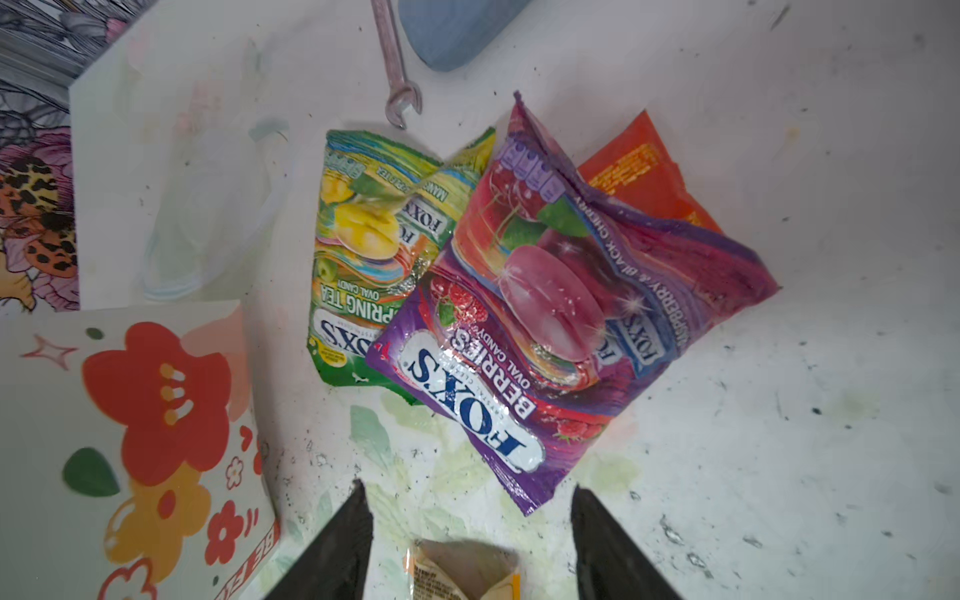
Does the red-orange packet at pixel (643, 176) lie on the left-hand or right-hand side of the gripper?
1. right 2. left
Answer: 1
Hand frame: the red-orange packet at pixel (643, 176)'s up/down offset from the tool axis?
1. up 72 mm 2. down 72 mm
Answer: 1
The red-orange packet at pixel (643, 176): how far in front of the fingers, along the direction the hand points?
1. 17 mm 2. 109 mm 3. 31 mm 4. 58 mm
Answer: 2
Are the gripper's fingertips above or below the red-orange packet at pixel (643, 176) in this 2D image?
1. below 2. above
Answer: 1
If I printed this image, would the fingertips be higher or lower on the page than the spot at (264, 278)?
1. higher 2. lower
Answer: 2
